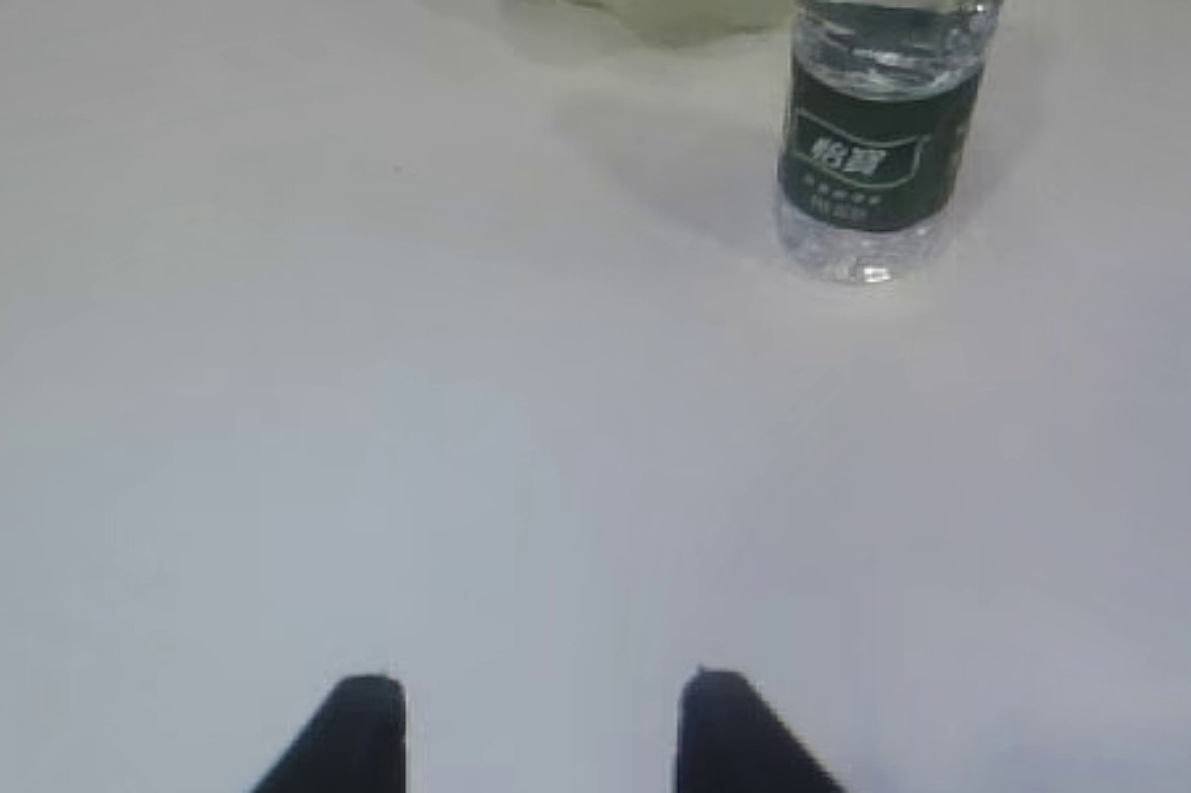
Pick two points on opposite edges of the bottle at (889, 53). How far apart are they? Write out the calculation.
True size ≈ 5.8 cm
Edges: (793, 29), (980, 76)
Size in the image = √((980 - 793)² + (76 - 29)²) = 193 px
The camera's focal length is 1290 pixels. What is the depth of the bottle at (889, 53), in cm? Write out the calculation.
Depth = focal length × true size / size in the image = 1290 × 5.8 / 193 = 38.8 cm
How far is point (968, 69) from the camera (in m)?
0.393
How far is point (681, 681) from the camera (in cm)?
36.6
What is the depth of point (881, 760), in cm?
34.8
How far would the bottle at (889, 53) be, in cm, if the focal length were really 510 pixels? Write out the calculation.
Depth = focal length × true size / size in the image = 510 × 5.8 / 193 = 15.3 cm
